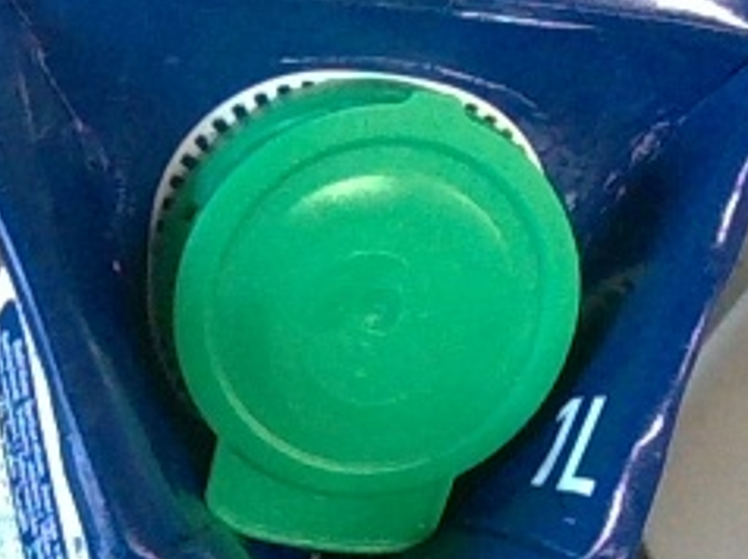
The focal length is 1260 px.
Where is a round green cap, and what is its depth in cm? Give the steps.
Position in the image: (363, 312)
Endpoints: (303, 86), (436, 521)
Span in pixels = √((436 - 303)² + (521 - 86)²) = 455 px
Actual span ≈ 3.4 cm
Distance from the camera = focal length × actual span / span in pixels = 1260 × 3.4 / 455 = 9.4 cm
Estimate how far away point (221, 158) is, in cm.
8.9
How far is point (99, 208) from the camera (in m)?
0.093
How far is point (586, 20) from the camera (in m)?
0.092
